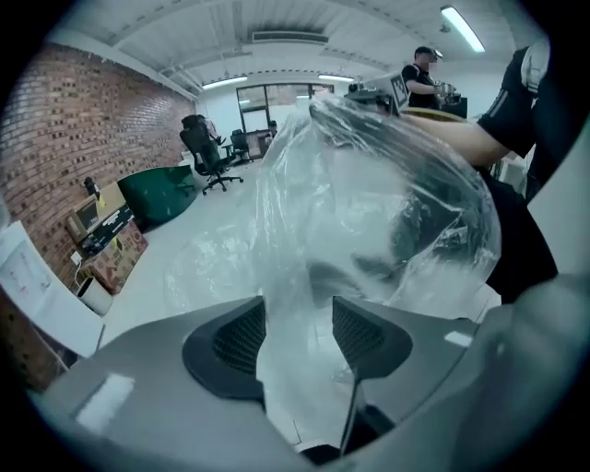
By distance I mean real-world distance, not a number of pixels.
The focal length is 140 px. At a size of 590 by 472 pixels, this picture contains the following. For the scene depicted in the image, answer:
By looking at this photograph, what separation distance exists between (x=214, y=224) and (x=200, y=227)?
0.500 feet

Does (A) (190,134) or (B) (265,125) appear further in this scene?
(B) (265,125)

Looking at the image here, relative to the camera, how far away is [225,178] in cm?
203.1

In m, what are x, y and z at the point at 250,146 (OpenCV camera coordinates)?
(-1.528, -2.766, 3.999)

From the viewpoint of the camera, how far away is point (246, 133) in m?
3.76

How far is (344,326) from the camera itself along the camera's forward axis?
0.250 ft

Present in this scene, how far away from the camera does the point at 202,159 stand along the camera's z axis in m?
1.57

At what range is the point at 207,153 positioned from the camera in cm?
154.7

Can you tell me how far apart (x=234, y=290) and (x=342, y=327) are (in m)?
0.67

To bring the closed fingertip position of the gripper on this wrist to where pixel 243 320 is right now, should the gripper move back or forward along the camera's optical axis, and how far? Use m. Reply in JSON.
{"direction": "back", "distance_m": 0.047}

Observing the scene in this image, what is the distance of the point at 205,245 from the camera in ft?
2.97

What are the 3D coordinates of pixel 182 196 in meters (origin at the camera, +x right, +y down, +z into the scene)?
(-1.516, -0.453, 1.517)

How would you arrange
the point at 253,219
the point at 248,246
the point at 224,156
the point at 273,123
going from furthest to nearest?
the point at 273,123
the point at 224,156
the point at 253,219
the point at 248,246

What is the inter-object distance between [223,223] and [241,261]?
54.8 cm

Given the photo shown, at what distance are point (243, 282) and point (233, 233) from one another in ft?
1.55

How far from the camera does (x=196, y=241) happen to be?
0.96 meters

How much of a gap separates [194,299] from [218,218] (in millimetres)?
836

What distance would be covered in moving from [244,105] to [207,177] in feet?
10.76

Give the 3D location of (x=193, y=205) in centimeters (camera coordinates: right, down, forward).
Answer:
(-141.4, -35.1, 161.9)

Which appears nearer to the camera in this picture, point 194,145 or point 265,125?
point 194,145

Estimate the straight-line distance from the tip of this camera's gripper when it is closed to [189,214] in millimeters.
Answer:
1828

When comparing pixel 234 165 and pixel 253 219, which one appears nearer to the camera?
pixel 253 219

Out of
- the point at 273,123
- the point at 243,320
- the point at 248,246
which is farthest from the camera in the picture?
the point at 273,123

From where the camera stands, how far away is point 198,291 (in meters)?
0.61

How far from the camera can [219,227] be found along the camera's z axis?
3.569 ft

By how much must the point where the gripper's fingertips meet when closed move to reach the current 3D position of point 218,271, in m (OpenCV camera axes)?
(-0.457, 0.177, 0.601)

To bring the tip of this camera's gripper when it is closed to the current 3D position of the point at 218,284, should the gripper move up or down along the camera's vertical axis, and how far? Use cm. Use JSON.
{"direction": "down", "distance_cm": 22.6}
